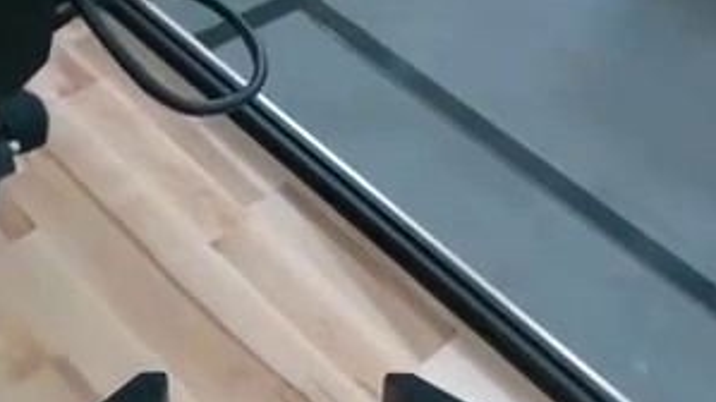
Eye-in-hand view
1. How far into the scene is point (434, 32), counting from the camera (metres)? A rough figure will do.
2.30 metres
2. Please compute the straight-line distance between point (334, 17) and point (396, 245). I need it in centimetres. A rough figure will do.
178 centimetres
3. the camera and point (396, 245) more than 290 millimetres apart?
Yep
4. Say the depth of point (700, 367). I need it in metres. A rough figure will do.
1.74 metres
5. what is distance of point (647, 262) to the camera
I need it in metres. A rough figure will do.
1.90 metres
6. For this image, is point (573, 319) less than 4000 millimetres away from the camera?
Yep
